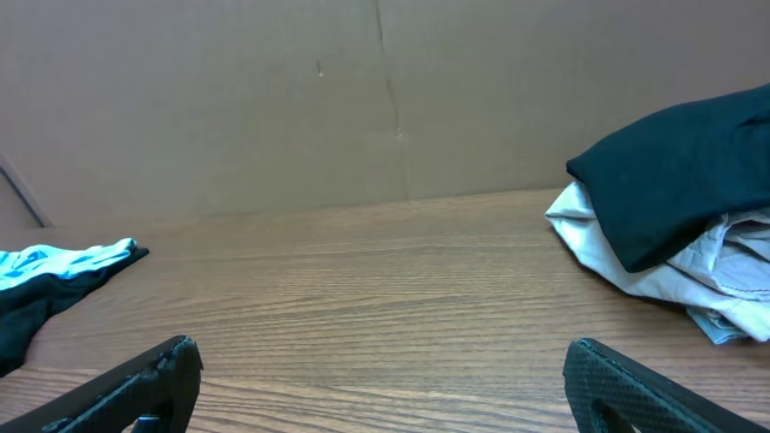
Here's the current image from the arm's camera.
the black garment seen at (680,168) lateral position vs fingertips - Right 8.9 inches
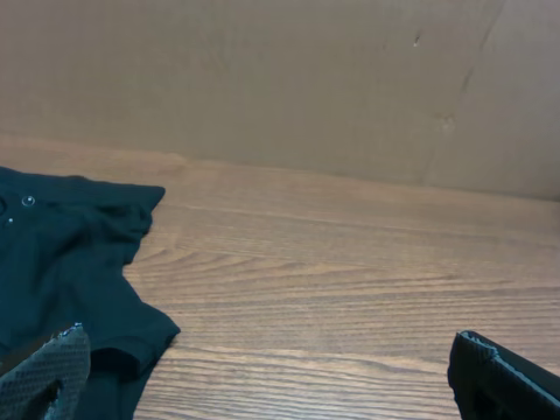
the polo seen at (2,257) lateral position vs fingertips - Left 9.0 inches
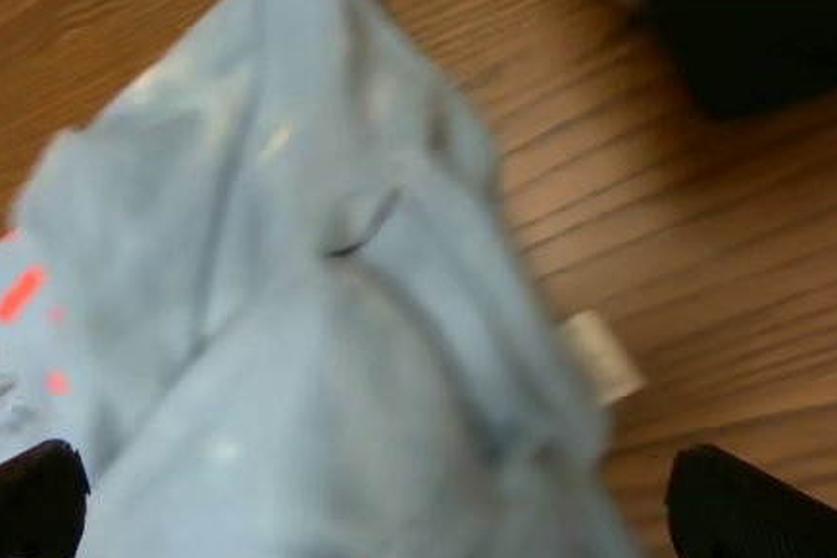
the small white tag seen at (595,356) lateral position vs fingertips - Right 2.5 inches
